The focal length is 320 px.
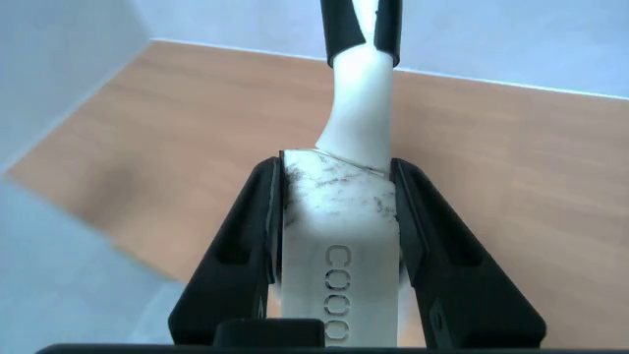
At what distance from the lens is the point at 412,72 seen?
678 mm

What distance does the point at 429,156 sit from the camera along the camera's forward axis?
1.811 ft
